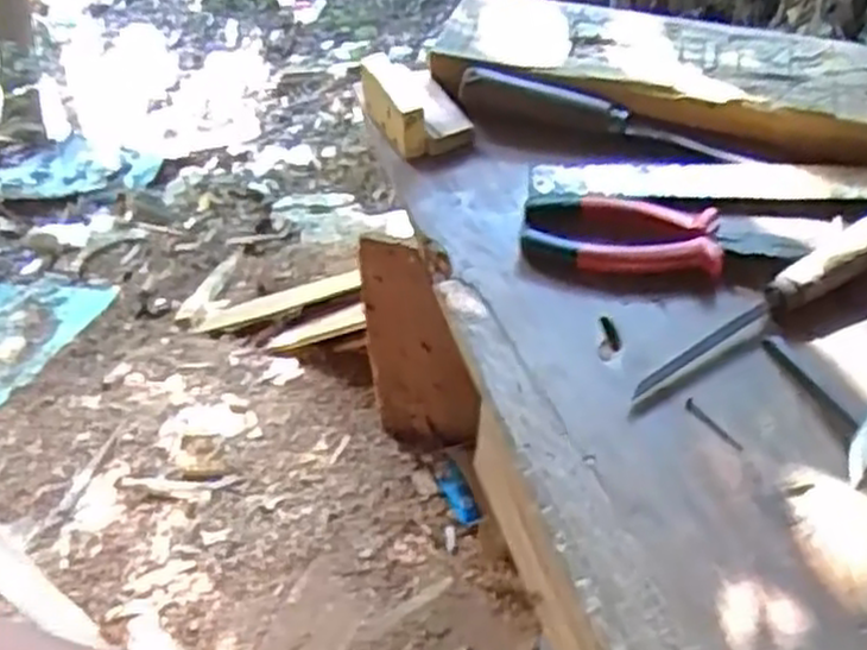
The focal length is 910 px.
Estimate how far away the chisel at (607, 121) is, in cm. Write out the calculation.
Edge pixels: (457, 97), (757, 159)
True size across the view ≈ 23.8 cm
Size in the image = √((757 − 457)² + (159 − 97)²) = 306 px
Depth = focal length × true size ÷ size in the image = 910 × 23.8 ÷ 306 = 70.8 cm
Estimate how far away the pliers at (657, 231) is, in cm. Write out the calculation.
Edge pixels: (525, 206), (826, 238)
True size across the view ≈ 20.7 cm
Size in the image = √((826 − 525)² + (238 − 206)²) = 303 px
Depth = focal length × true size ÷ size in the image = 910 × 20.7 ÷ 303 = 62.2 cm
